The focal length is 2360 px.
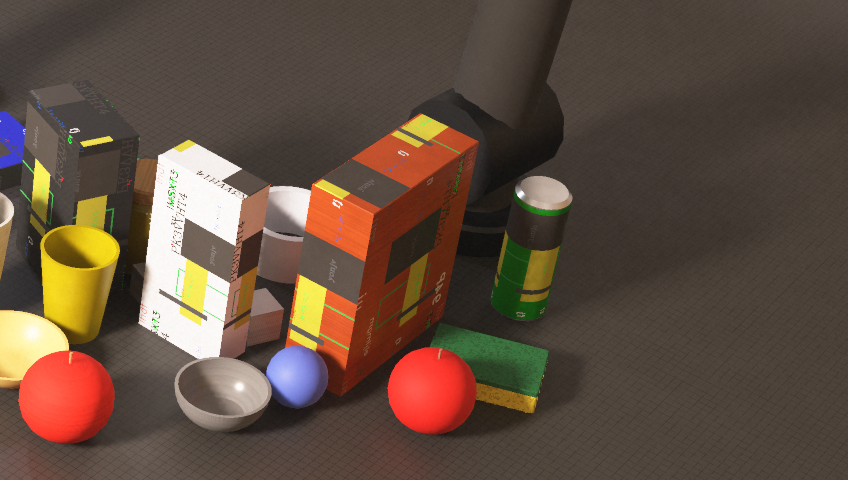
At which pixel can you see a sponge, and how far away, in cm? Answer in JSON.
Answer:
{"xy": [497, 366], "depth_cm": 210.0}

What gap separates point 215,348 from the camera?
2.060 metres

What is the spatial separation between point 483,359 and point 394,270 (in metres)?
0.126

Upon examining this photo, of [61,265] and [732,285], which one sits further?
[732,285]

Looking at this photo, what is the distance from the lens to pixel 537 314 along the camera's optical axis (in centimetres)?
220.3

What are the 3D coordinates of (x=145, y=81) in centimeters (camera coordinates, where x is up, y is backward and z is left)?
(16.4, -244.9, 28.9)

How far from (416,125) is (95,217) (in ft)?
0.964

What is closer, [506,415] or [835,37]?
[506,415]

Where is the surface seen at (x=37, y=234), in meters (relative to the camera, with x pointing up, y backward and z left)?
(0.005, -2.128, 0.348)

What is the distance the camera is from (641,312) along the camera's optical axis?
2251mm

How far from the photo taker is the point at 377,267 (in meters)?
2.013

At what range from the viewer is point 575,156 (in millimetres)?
2467

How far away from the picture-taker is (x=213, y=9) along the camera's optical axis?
259.7 cm

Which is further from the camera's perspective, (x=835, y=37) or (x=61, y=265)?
(x=835, y=37)

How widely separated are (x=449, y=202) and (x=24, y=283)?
39.2 cm

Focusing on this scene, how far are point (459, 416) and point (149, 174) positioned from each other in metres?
0.367

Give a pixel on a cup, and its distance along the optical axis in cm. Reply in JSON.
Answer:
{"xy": [77, 279], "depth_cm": 201.7}

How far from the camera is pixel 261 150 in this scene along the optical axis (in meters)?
2.377

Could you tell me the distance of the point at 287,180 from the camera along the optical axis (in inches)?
92.09
